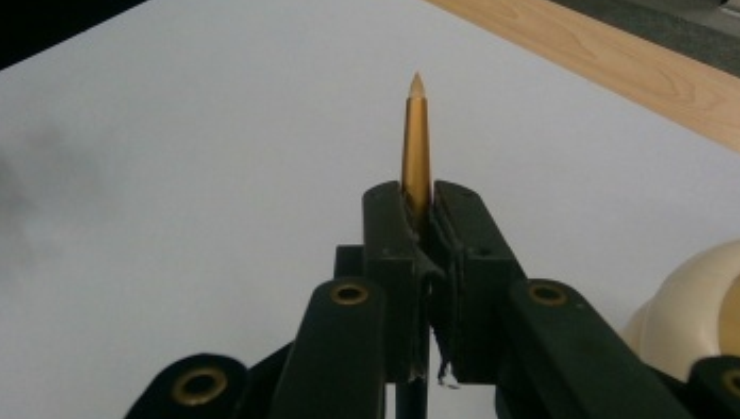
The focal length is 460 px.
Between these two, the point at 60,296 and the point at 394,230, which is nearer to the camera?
the point at 394,230

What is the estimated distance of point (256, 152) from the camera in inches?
13.11

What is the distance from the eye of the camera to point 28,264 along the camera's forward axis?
0.976 feet

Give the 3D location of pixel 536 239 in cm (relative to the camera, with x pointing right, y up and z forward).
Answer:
(9.7, -1.7, 26.8)

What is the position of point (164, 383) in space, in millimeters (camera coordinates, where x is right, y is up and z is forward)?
(-26, -22, 58)

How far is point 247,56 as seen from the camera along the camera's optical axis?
39.8 cm

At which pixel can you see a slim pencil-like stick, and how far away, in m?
(415, 143), 0.116 m

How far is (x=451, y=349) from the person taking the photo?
81 millimetres

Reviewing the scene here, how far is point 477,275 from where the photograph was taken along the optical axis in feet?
0.26

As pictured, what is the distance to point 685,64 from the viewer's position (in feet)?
1.21

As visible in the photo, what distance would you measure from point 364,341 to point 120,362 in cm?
24.5

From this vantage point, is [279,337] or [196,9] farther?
[196,9]

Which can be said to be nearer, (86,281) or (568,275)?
(568,275)

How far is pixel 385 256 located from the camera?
80 mm

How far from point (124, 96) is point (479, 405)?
35.8 centimetres

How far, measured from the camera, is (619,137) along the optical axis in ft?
1.00

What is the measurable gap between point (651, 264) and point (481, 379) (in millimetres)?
219

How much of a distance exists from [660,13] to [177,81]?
4.922ft
